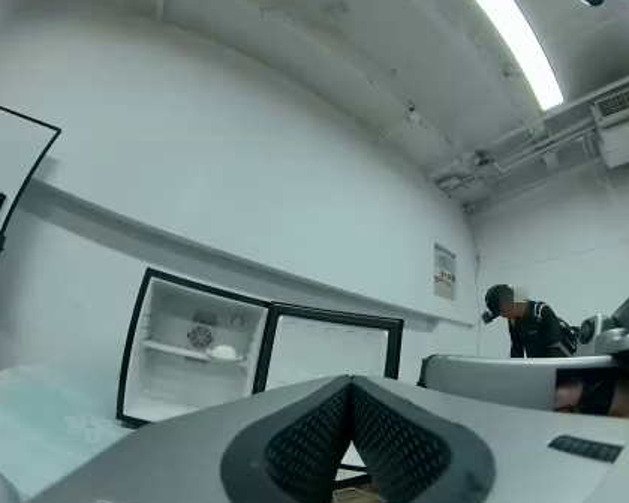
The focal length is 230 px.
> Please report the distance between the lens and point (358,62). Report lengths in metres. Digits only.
1.5
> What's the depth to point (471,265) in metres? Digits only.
2.3
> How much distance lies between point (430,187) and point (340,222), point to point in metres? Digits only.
1.4
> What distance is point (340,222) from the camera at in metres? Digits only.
1.6
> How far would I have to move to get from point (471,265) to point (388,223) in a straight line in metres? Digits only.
1.4
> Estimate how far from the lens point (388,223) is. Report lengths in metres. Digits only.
1.8
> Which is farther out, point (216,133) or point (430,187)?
point (430,187)
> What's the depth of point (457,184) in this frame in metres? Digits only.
2.3
